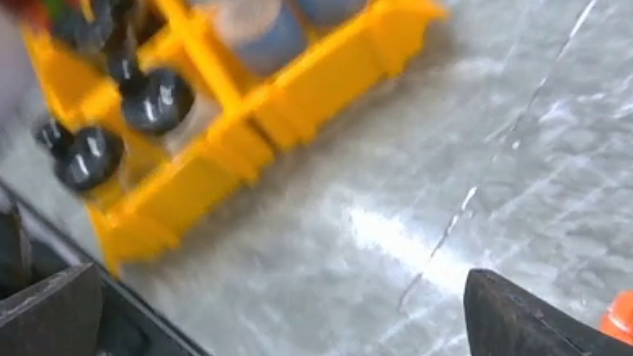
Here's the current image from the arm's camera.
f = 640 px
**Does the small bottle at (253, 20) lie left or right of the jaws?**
Left.

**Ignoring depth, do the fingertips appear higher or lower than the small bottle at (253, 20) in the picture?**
Lower.

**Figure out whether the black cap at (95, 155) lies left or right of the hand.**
Left.

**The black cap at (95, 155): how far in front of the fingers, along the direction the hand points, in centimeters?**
Roughly 26 centimeters.

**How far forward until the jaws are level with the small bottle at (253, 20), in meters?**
Roughly 0.33 meters.

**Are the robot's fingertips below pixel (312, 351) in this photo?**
No.

